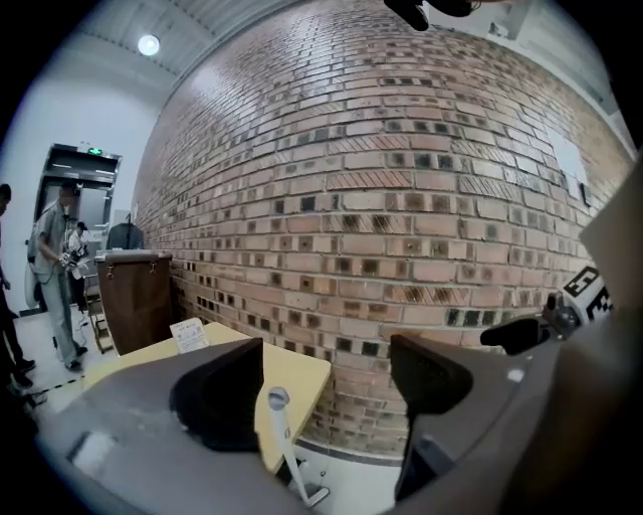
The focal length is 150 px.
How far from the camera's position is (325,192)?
1.378 feet

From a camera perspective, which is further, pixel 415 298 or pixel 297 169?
pixel 297 169

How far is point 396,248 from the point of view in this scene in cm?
36.8

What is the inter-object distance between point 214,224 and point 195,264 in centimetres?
27.4

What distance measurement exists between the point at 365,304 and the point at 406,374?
330 millimetres

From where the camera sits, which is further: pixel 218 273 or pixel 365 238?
pixel 218 273

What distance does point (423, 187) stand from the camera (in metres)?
0.333

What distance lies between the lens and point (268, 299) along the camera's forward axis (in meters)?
0.505

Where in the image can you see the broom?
[283,443]

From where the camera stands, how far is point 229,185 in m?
0.547

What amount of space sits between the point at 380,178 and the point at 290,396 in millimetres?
608

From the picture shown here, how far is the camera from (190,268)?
686 millimetres

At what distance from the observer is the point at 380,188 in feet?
1.217

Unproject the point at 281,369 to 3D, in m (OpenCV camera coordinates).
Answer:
(-0.134, 0.326, 0.389)

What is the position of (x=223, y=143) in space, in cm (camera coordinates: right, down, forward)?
(-51.9, -59.5, 56.2)

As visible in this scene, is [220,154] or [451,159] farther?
[220,154]

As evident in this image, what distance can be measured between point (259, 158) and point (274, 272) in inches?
17.29

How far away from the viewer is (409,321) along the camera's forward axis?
365 mm
